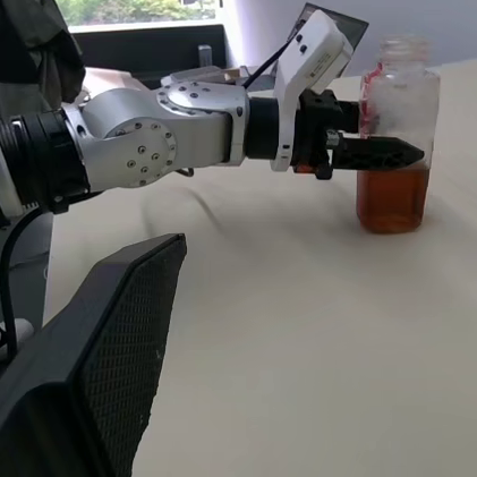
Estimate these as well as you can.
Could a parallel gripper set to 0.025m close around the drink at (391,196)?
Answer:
No
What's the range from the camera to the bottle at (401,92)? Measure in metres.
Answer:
About 0.337m
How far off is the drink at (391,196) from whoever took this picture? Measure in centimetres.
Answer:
About 37.2cm
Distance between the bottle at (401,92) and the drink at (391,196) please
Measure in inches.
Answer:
About 3.4in
